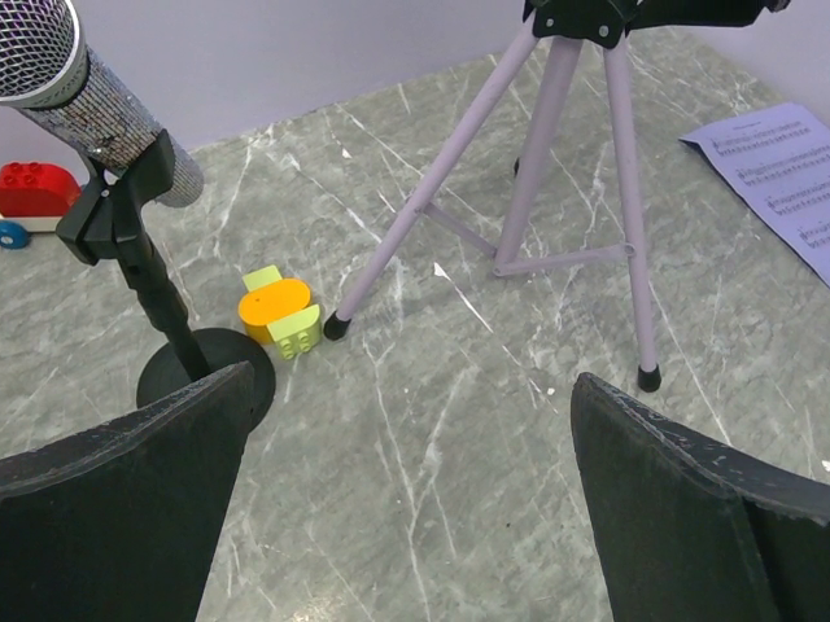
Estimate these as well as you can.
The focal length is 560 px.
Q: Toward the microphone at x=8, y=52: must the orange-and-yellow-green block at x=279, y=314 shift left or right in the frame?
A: Left
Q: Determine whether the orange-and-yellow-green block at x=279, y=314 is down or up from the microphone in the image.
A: Down
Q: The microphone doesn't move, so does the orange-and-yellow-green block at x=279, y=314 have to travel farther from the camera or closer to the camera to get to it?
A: Closer
